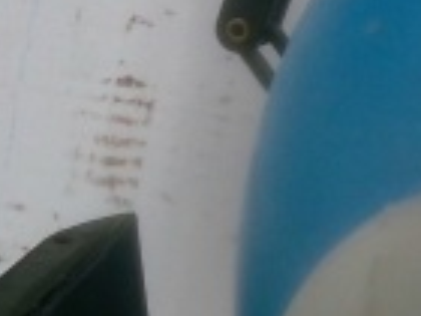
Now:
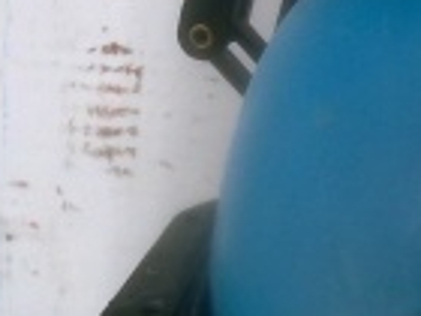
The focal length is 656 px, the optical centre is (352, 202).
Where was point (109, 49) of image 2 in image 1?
[123, 82]
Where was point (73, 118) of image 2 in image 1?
[79, 146]
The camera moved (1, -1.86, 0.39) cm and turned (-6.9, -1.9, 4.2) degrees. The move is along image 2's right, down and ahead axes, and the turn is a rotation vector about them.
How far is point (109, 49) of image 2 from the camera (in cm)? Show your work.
Same point in image 1: (123, 82)
Lens distortion: small
Without the rotation = (123, 82) rotated by (6.9, 1.9, -4.2) degrees = (130, 17)
Parallax in y = 17 - 49 = -32 px
Pixels from centre = 17 - 202 = -185 px
Depth = (focal length · move down - pixels from centre · move ahead) / parallax = (656 · (-1.86) - (-185) · 0.39) / (-32) = (-1220.16 - (-72.15)) / (-32) = -1148.01 / (-32) = 35.9 cm
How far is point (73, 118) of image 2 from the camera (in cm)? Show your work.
Same point in image 1: (79, 146)
Lens distortion: small
Without the rotation = (79, 146) rotated by (6.9, 1.9, -4.2) degrees = (94, 86)
Parallax in y = 86 - 118 = -32 px
Pixels from centre = 86 - 202 = -116 px
Depth = (focal length · move down - pixels from centre · move ahead) / parallax = (656 · (-1.86) - (-116) · 0.39) / (-32) = (-1220.16 - (-45.24)) / (-32) = -1174.92 / (-32) = 36.7 cm
